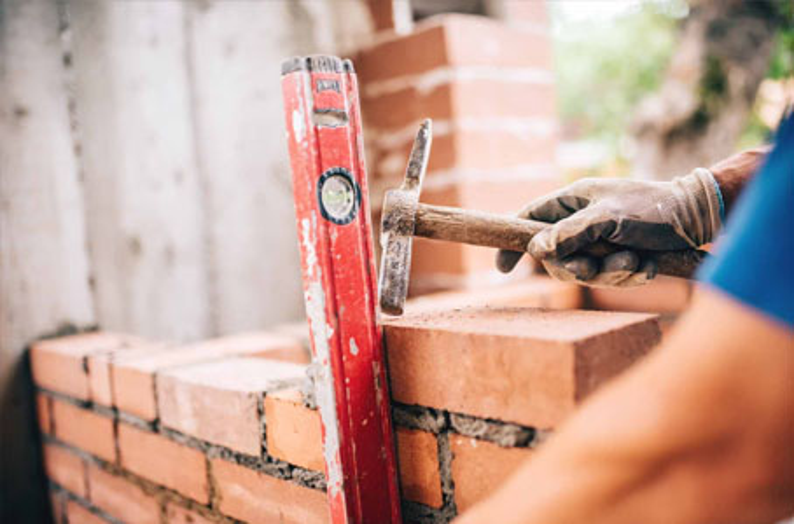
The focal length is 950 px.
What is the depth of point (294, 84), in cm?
73.8
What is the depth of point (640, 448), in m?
0.534
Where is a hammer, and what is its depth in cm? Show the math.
Pixel: (469, 233)
Edge pixels: (382, 222), (703, 257)
Span in the image = √((703 − 382)² + (257 − 222)²) = 323 px
True span ≈ 27.9 cm
Distance from the camera = focal length × true span ÷ span in the image = 950 × 27.9 ÷ 323 = 82.1 cm
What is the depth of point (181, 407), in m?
0.986
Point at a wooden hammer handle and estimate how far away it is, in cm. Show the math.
Pixel: (523, 233)
Edge pixels: (418, 219), (698, 264)
Span in the image = √((698 − 418)² + (264 − 219)²) = 284 px
True span ≈ 25.2 cm
Distance from the camera = focal length × true span ÷ span in the image = 950 × 25.2 ÷ 284 = 84.3 cm
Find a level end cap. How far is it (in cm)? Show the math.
Pixel: (317, 65)
Edge pixels: (282, 63), (352, 65)
Span in the image = √((352 − 282)² + (65 − 63)²) = 70 px
True span ≈ 5.5 cm
Distance from the camera = focal length × true span ÷ span in the image = 950 × 5.5 ÷ 70 = 74.6 cm
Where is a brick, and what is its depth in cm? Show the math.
Pixel: (511, 360)
Edge pixels: (389, 367), (658, 339)
Span in the image = √((658 − 389)² + (367 − 339)²) = 270 px
True span ≈ 20.4 cm
Distance from the camera = focal length × true span ÷ span in the image = 950 × 20.4 ÷ 270 = 71.8 cm
